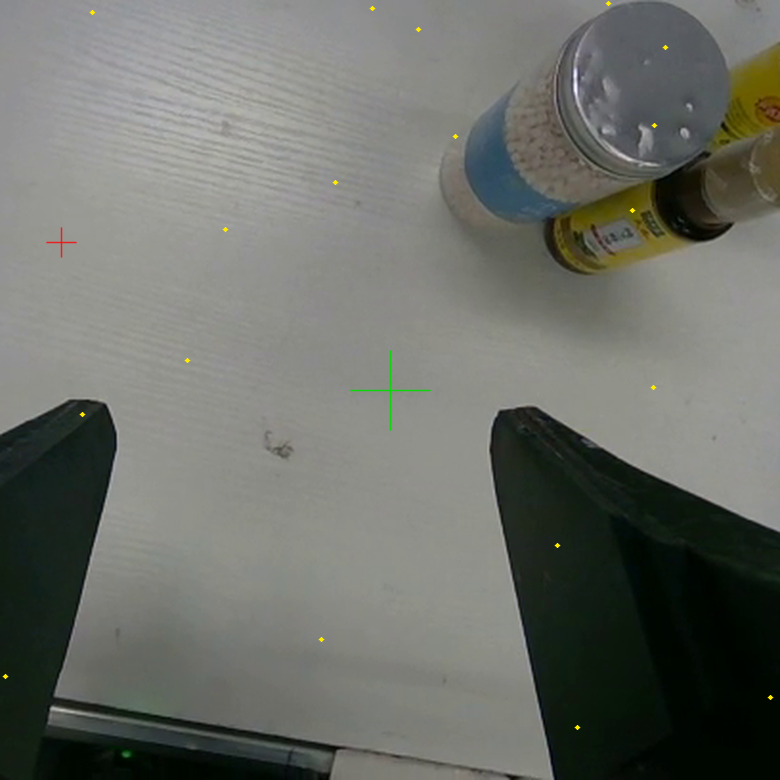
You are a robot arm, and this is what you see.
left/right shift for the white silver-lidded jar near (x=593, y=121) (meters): right by 0.090
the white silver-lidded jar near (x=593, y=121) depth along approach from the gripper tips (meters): 0.122
